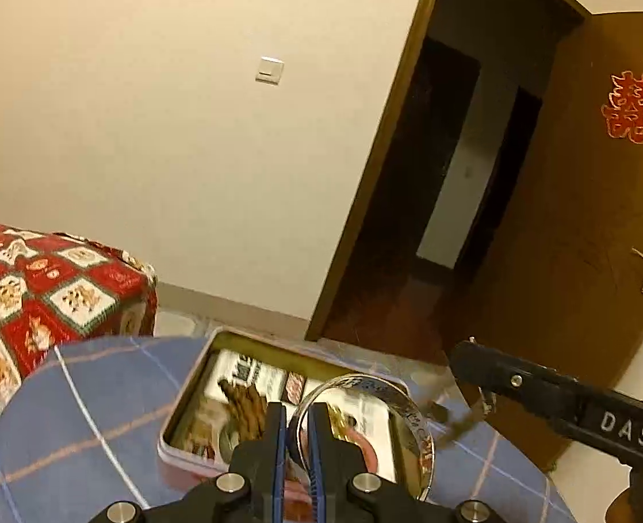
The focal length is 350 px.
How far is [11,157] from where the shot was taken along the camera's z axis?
3.635ft

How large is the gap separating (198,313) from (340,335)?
2.275ft

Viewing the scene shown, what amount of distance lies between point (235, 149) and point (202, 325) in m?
0.745

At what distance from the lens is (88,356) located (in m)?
0.274

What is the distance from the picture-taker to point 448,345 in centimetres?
188.1

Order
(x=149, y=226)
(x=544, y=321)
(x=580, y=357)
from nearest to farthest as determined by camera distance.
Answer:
(x=580, y=357) → (x=544, y=321) → (x=149, y=226)

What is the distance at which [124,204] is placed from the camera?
1.285 meters

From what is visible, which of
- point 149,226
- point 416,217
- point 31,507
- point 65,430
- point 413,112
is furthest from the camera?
point 416,217

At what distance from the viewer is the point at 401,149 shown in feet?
9.500

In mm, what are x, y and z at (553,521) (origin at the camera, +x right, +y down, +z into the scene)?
(261, 258, 239)

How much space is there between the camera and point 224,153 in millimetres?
1268

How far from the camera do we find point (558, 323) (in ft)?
3.658

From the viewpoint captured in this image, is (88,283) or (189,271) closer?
(88,283)

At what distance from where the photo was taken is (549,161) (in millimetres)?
1352

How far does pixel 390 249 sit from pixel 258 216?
6.702 feet

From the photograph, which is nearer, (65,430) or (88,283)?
(65,430)

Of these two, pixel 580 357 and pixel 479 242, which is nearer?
pixel 580 357

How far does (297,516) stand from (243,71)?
1.343 meters

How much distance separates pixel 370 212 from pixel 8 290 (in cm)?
291.8

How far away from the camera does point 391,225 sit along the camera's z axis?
123.37 inches

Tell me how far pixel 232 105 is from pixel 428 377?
1.478m

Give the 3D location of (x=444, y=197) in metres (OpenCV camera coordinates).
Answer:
(1.127, -0.611, 3.088)

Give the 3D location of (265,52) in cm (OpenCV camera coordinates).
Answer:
(-18.5, -79.1, 114.7)
